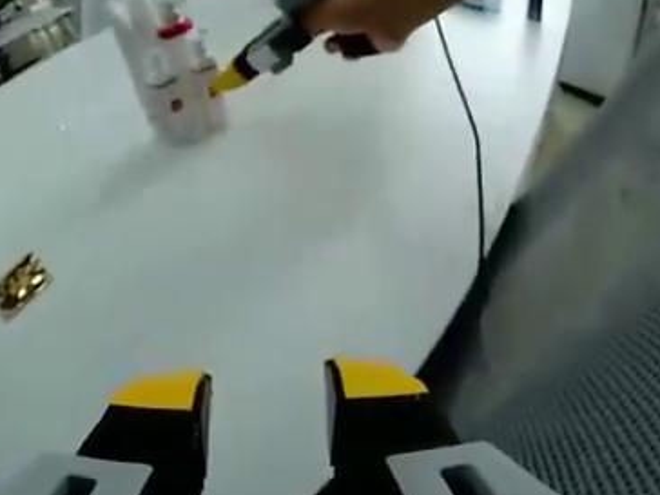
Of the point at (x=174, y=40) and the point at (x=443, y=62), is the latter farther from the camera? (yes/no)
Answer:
yes
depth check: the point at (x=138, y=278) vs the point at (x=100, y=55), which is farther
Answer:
the point at (x=100, y=55)
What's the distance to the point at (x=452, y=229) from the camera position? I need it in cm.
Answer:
31.0 centimeters
